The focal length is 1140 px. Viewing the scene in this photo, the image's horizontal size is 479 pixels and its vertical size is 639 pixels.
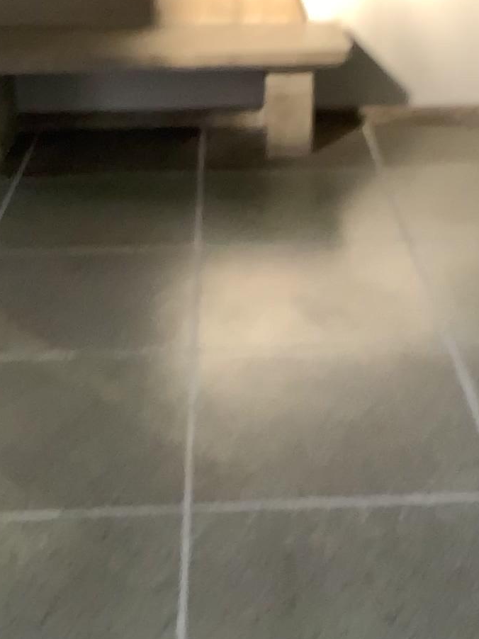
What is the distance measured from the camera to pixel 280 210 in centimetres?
398

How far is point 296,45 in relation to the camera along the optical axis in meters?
4.32

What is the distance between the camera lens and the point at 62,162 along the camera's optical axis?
4.47 meters

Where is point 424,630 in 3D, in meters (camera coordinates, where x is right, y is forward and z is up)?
(0.34, 2.17, -0.57)

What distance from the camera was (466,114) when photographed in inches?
192

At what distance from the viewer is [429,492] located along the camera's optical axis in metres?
2.54

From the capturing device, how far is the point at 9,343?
10.5 feet

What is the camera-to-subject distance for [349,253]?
366 cm

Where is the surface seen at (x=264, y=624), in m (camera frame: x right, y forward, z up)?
(0.05, 2.20, -0.56)

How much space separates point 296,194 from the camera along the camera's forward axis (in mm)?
4108

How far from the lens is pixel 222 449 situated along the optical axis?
2.71m

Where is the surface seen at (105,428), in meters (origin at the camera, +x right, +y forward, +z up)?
(-0.32, 2.80, -0.26)
